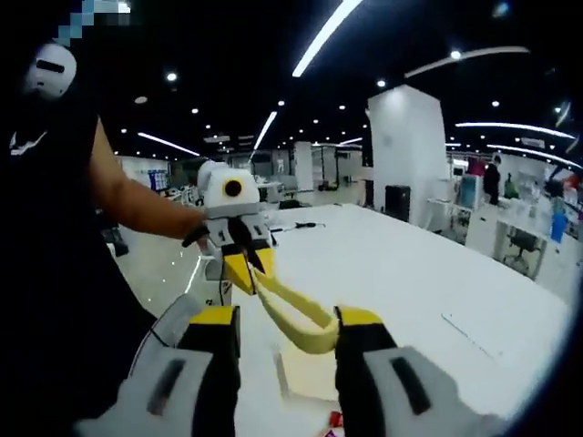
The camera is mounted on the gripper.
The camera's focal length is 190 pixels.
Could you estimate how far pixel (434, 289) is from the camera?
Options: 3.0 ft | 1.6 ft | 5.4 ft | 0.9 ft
1.6 ft
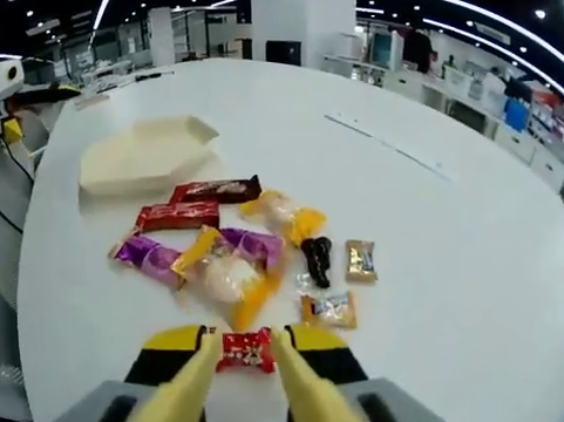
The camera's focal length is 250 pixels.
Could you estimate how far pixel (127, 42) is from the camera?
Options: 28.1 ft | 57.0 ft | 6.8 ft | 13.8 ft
13.8 ft
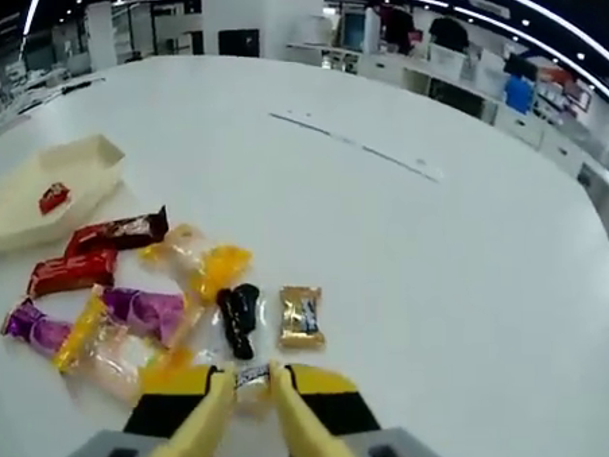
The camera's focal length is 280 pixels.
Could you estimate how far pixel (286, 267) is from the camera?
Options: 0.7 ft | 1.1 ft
0.7 ft
